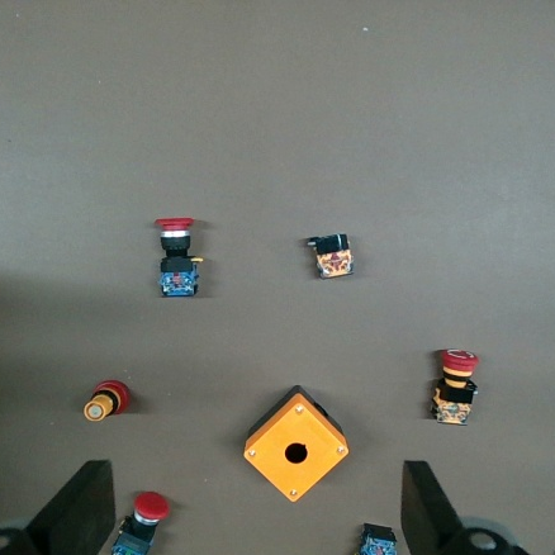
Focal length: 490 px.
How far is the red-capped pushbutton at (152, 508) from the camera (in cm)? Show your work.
Actual size ~ 3.6 cm
Edges: (134, 508), (169, 508)
Size in the image = 169 - 134 = 35 px
Distance from the camera = focal length * actual size / size in the image = 490 * 3.6 / 35 = 50.4 cm
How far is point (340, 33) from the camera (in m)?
0.483
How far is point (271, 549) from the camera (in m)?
0.558
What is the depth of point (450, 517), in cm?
11.8
